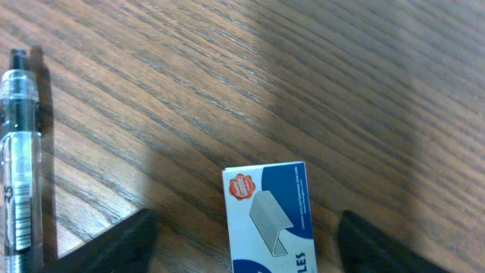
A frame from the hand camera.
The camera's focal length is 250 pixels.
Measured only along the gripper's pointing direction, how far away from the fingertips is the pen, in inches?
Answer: 0.7
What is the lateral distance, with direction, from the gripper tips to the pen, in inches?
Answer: left 3.3
